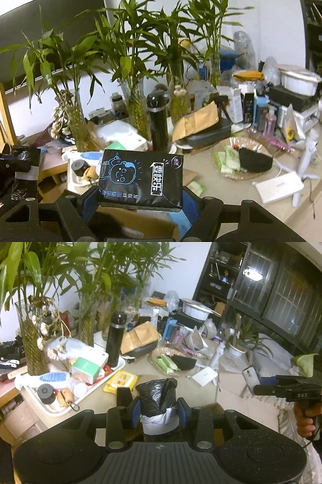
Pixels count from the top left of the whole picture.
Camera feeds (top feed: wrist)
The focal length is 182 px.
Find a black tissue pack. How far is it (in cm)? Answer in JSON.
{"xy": [140, 176], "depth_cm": 12.8}
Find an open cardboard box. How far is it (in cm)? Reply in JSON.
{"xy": [133, 219], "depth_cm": 30.1}
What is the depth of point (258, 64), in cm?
118.3
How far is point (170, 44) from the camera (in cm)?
74.1
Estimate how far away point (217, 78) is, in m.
0.838
